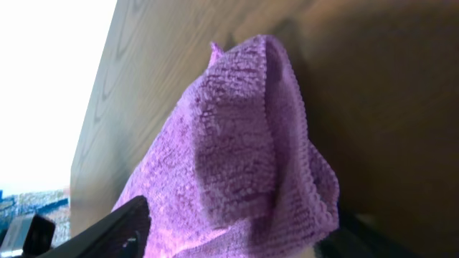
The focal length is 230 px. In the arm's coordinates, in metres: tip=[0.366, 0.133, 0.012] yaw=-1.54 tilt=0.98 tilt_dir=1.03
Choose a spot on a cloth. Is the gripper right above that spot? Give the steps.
Cloth: at (237, 136)
Spot straight below the gripper: (273, 201)
Gap right in the picture: about 0.010 m, ignoring height (the point only appears left of the landing spot because of the viewpoint)
Gap up in the picture: about 0.032 m
Picture right, in the arm's axes = (cos(yaw), sin(yaw)) = (cos(-1.54), sin(-1.54)) = (0.031, -1.000)
Picture up, in the arm's axes = (-sin(yaw), cos(yaw)) = (1.000, 0.031)
Move = gap right * picture right + gap up * picture up = 0.010 * (0.031, -1.000) + 0.032 * (1.000, 0.031) = (0.032, -0.009) m
Target = tip + move = (0.366, 0.133) + (0.032, -0.009) = (0.398, 0.124) m
Length of the move = sqrt(0.032^2 + (-0.009)^2) = 0.033 m
Lined up (within 0.02 m)? 0.033 >= 0.02, so no
